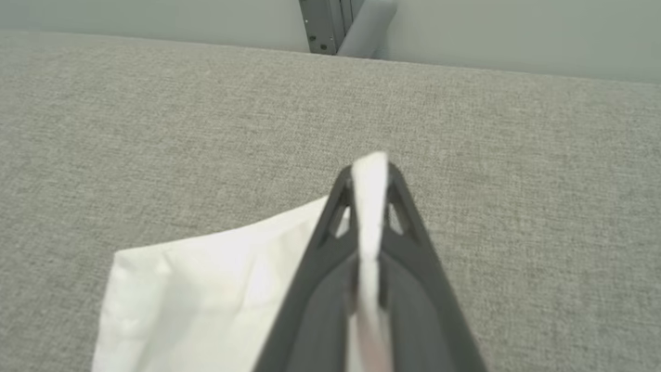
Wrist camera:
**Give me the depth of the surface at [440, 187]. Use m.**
Approximately 0.195 m.

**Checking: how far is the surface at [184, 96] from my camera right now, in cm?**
Approximately 25.1 cm.

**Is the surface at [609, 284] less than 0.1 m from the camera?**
Nope.

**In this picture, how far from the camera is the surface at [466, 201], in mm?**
Approximately 189 mm.

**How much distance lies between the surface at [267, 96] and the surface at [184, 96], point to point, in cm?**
Approximately 4.6 cm.

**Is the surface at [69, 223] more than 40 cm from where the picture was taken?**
Nope.

